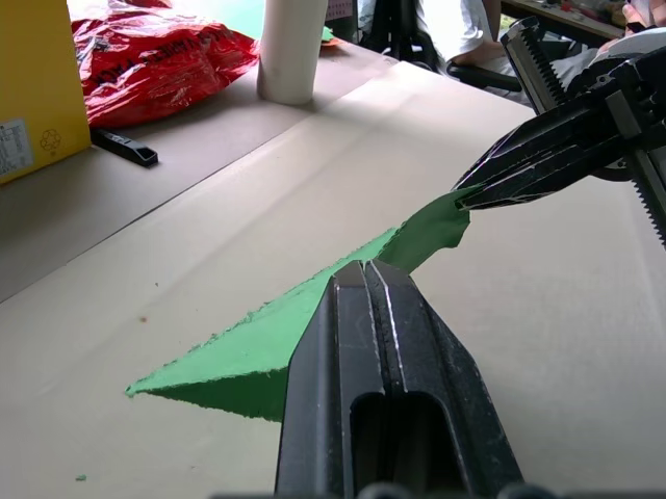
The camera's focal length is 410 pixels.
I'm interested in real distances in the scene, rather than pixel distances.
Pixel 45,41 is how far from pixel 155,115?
Roughly 10.9 cm.
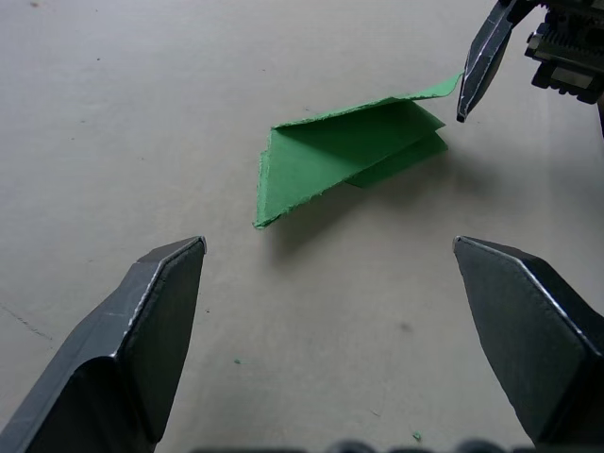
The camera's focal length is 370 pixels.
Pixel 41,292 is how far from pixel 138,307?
Roughly 6.7 cm.
